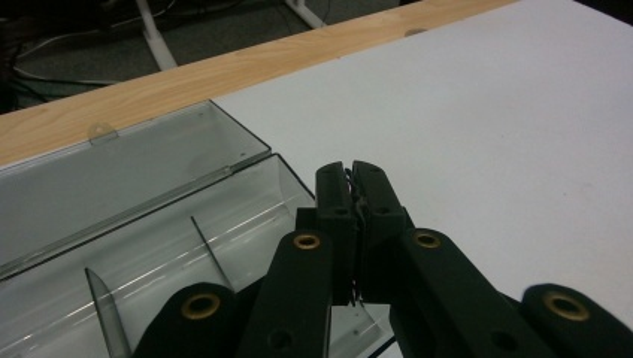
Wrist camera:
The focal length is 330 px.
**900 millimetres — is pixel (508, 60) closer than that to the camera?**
Yes.

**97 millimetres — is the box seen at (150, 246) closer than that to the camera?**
No.

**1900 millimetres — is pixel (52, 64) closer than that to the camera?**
Yes.

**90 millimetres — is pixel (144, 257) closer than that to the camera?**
No.

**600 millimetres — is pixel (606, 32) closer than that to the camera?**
Yes.

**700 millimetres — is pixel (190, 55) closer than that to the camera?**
No.

